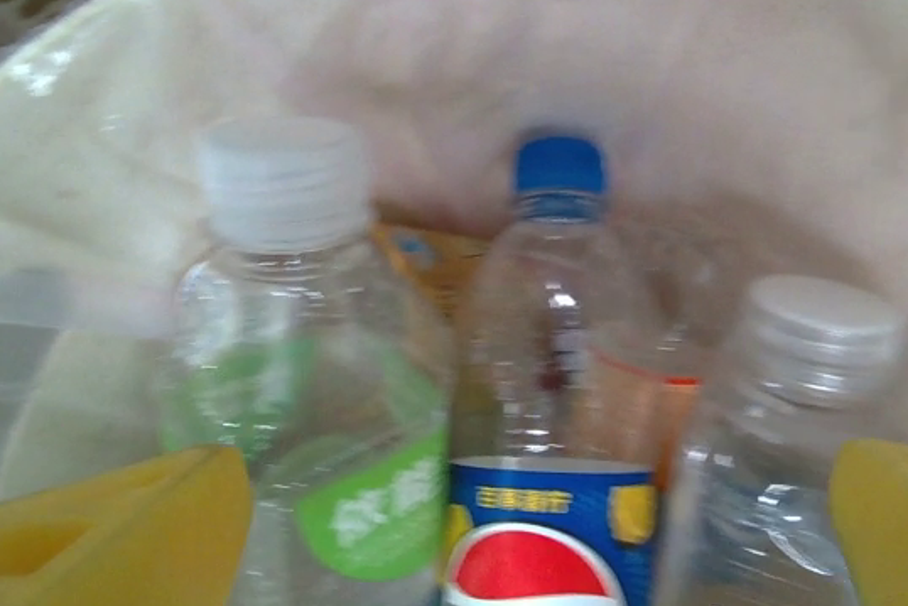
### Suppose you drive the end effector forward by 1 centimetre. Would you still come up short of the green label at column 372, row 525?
yes

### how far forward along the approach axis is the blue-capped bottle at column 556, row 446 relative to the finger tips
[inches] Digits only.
2

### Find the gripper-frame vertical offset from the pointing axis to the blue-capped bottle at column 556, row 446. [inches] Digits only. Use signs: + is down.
2

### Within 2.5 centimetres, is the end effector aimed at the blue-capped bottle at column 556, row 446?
no

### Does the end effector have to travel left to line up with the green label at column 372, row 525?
yes

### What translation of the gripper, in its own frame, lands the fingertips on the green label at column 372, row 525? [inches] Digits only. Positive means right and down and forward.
(-1, 2, 1)

